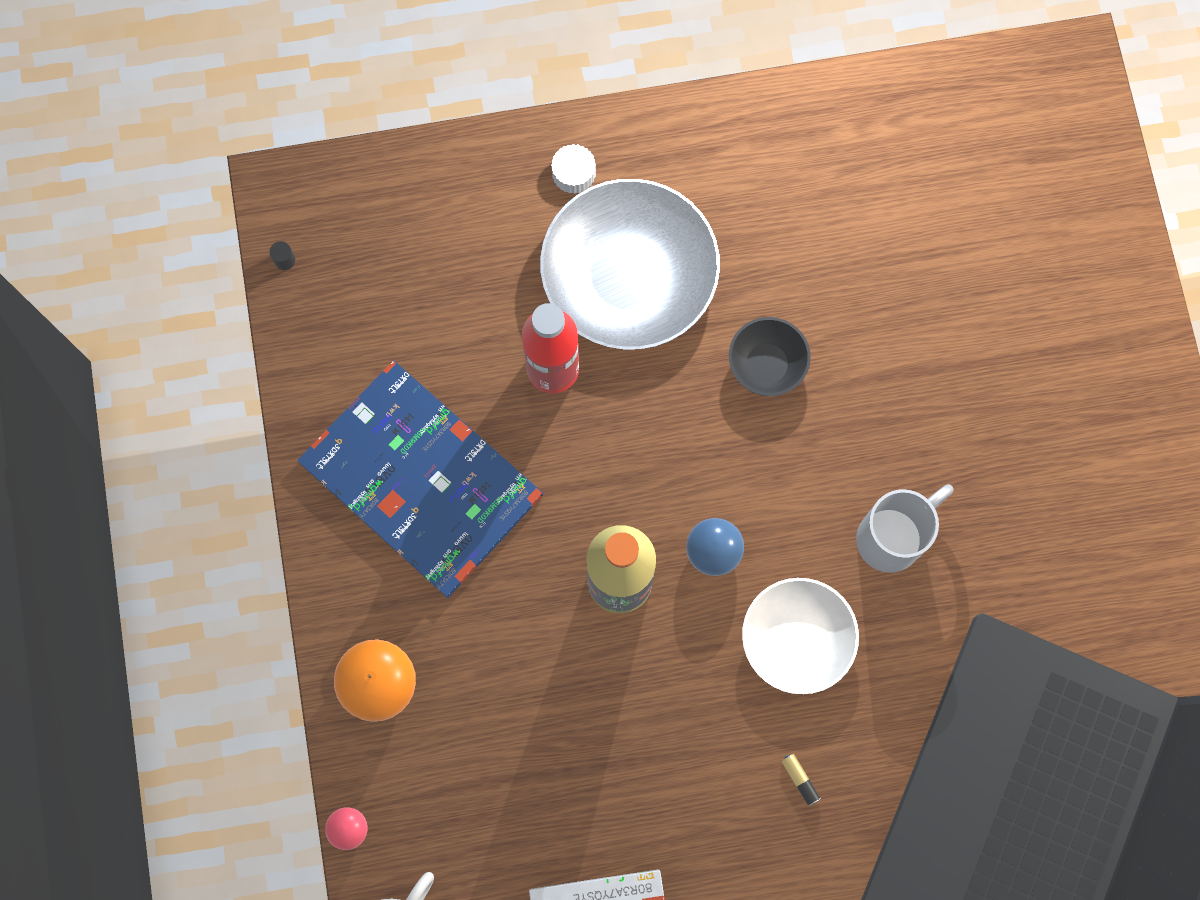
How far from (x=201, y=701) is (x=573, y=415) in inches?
33.40

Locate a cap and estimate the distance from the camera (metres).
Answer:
(573, 168), 1.842 metres

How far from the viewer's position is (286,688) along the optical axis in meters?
2.381

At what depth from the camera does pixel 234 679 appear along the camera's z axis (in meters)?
2.384

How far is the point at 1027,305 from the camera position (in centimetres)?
183.2

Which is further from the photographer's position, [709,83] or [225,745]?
[225,745]

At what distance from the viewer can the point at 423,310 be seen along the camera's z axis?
1831 millimetres

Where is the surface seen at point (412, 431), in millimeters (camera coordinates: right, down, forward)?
(-189, -19, 1788)

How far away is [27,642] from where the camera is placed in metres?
1.969

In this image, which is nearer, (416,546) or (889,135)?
(416,546)

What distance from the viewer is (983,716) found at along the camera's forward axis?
172.7cm

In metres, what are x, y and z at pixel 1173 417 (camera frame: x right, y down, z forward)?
(0.583, -0.033, 1.806)

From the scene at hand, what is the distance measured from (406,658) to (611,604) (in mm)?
203

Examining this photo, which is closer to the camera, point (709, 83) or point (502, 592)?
point (502, 592)

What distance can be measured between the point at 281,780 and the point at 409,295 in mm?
823

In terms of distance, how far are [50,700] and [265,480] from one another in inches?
20.35

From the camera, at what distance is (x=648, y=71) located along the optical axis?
2579 mm

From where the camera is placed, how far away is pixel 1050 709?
1.727m

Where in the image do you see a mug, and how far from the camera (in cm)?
(899, 529), 177.6 cm
